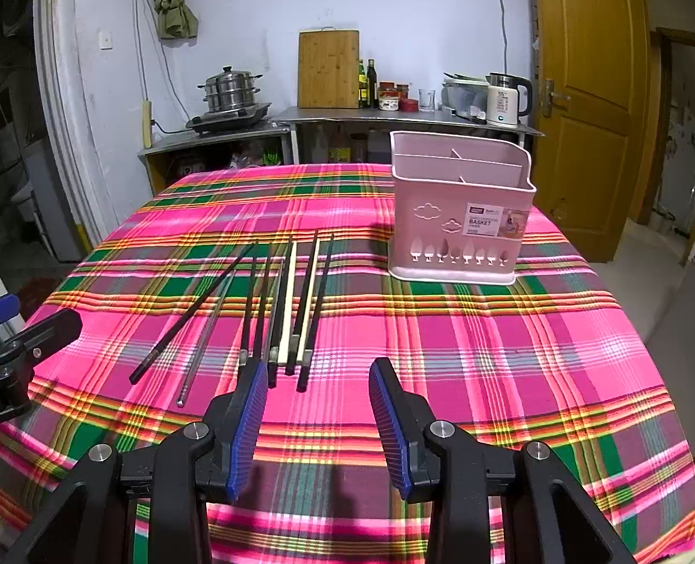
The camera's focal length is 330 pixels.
Find the real distance, not the image one, between the surface at x=181, y=264 and the surface at x=380, y=446.
Answer:
Approx. 327 mm.
How far from the camera would you say the surface at x=380, y=446 is?
Answer:
Approx. 198 mm.
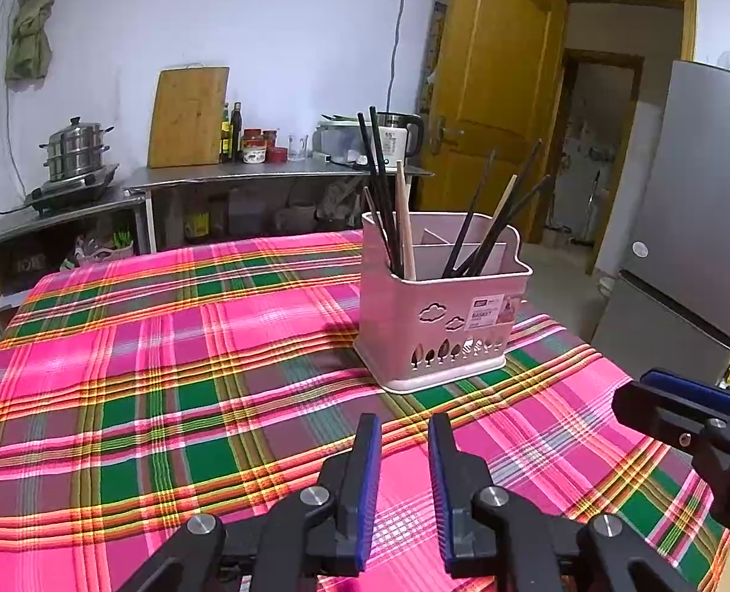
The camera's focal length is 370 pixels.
Find the real distance, not the image one, between the surface at x=550, y=302 and the surface at x=300, y=133.
Answer:
Approx. 1805 mm.
How far from the camera would you say the surface at x=550, y=302 is?
Answer:
Approx. 2202 mm.
